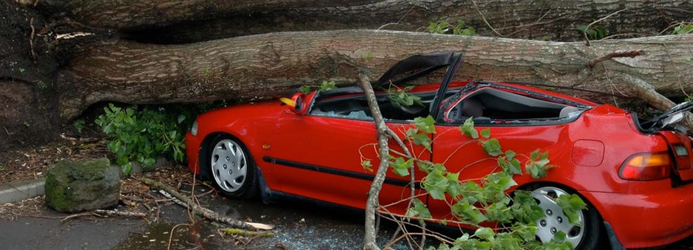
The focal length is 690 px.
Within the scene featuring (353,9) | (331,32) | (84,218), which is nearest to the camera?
(84,218)

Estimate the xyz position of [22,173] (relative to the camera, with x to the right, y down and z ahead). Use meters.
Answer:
(-2.84, 0.42, 6.00)

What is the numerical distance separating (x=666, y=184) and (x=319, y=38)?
321 centimetres

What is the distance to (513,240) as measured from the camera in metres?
3.73

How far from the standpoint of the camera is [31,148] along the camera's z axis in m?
6.44

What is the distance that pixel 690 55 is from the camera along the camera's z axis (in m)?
5.64

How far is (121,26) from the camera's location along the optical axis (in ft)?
22.0

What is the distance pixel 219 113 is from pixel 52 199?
1.52 metres

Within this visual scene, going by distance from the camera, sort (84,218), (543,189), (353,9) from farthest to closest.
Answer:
(353,9), (84,218), (543,189)

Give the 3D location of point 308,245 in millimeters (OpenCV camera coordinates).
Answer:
(-270, 844, 4816)

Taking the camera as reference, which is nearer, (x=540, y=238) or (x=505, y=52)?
(x=540, y=238)

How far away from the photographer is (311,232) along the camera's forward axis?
16.8 feet

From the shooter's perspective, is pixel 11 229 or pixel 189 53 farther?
pixel 189 53

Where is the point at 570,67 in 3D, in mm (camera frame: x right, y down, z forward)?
(1846, -471, 5652)

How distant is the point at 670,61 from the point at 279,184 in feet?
11.1

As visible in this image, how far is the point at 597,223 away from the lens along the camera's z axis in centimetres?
416

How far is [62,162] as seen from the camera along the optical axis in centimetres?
537

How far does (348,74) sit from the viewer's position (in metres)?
5.94

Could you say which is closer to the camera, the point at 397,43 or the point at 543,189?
the point at 543,189

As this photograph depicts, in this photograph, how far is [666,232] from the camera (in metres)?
4.07

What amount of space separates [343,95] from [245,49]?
129 centimetres

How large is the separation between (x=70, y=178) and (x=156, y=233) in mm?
884

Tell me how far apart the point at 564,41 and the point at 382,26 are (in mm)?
1947
